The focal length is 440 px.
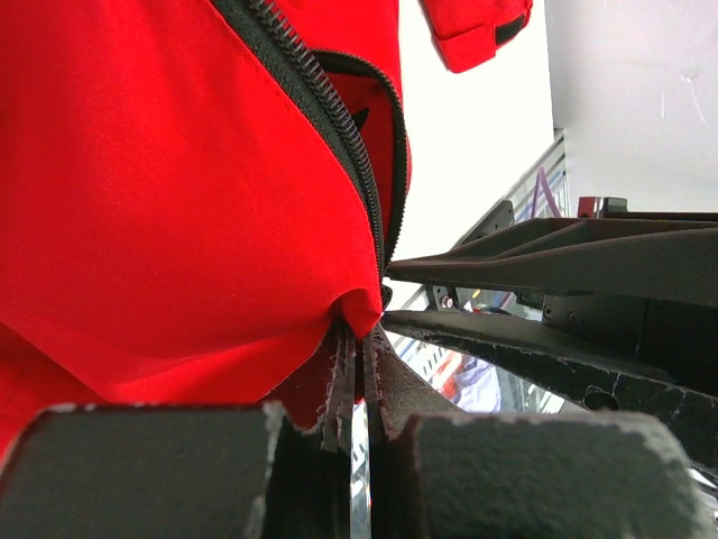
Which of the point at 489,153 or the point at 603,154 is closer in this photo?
the point at 489,153

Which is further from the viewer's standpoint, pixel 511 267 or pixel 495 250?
pixel 495 250

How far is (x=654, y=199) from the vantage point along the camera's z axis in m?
0.678

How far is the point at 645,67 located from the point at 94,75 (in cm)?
69.5

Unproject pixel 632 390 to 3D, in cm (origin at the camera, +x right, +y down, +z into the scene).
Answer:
(8.0, 3.4, 12.7)

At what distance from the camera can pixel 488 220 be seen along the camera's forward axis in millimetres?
556

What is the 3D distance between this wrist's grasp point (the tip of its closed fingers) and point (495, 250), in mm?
68

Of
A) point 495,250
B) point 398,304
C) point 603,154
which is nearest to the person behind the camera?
point 495,250

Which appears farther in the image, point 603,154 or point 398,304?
point 603,154

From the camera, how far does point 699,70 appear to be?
1.801 feet

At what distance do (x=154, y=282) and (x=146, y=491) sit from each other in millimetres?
97

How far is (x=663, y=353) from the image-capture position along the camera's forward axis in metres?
0.130

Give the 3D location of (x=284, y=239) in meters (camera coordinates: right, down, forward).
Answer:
(-0.018, -0.008, 0.108)

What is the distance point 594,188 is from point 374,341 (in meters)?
0.743

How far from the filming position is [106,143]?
0.103m

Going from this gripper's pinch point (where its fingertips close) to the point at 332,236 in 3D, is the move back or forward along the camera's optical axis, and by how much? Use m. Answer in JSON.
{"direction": "back", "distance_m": 0.041}

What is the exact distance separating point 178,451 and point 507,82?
59.4 centimetres

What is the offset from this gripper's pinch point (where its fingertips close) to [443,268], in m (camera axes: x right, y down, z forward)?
(0.029, -0.020, 0.004)

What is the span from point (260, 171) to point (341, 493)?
7.2 centimetres

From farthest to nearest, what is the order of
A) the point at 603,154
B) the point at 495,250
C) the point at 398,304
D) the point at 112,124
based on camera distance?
the point at 603,154, the point at 398,304, the point at 495,250, the point at 112,124

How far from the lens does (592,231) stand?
16.3cm

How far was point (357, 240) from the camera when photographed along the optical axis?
0.110m

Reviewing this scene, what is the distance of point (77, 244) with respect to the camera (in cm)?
11.5

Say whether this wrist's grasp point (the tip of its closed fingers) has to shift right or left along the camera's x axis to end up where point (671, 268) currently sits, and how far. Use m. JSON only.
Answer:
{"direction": "right", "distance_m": 0.085}

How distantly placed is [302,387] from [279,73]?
64mm

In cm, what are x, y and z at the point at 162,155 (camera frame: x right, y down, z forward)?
(-4.7, -2.8, 10.4)

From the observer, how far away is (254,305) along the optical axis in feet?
0.389
